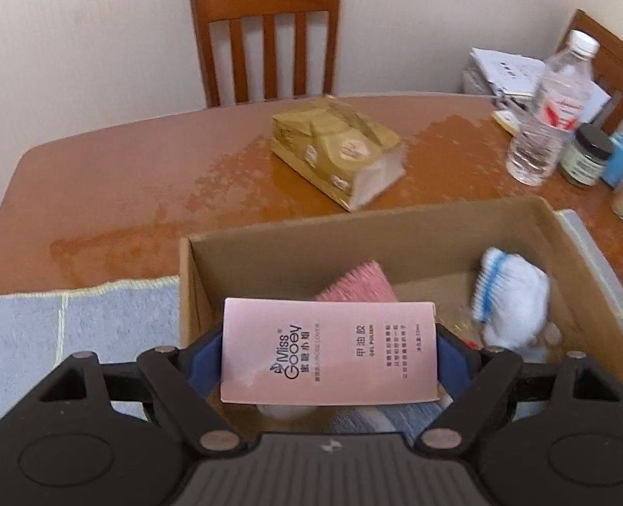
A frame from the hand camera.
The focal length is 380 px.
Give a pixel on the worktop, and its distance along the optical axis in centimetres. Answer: column 133, row 163, 43.3 centimetres
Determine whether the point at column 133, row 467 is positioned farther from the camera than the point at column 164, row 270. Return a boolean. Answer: False
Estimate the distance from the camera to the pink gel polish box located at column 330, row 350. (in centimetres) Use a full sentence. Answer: The distance from the camera to the pink gel polish box located at column 330, row 350 comes out to 12.4 centimetres.
